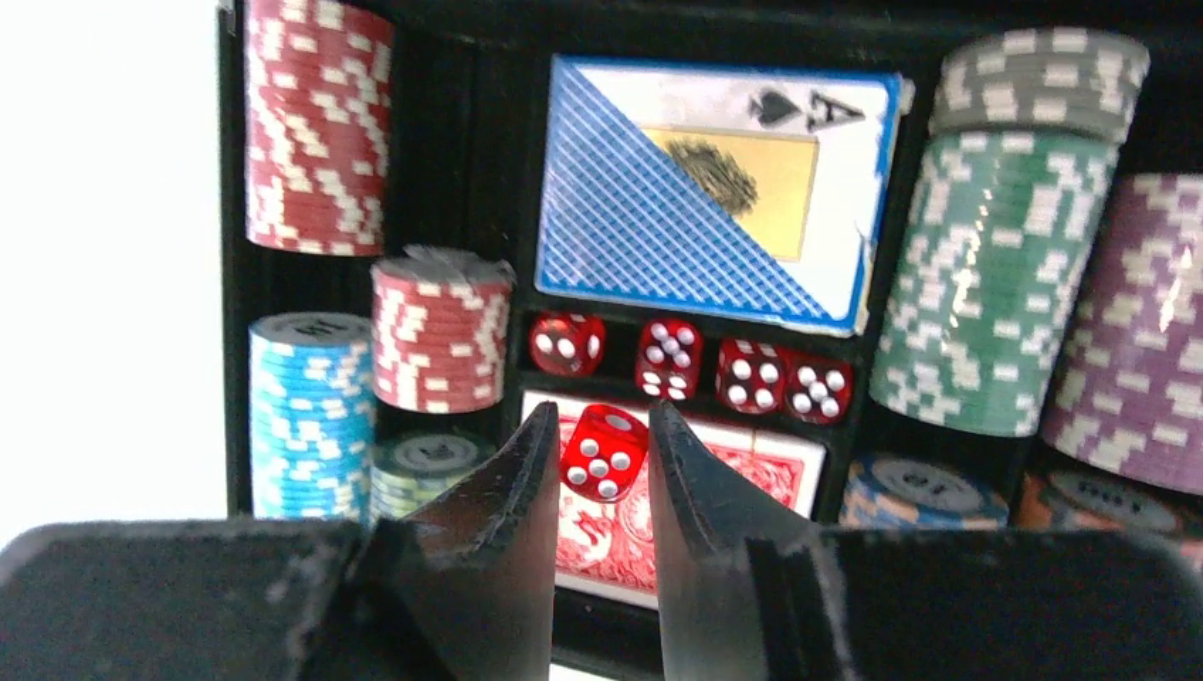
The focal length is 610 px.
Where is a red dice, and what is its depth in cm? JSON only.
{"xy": [607, 443], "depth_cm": 18.7}
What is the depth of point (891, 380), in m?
0.155
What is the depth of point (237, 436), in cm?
20.7
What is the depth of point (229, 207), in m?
0.189
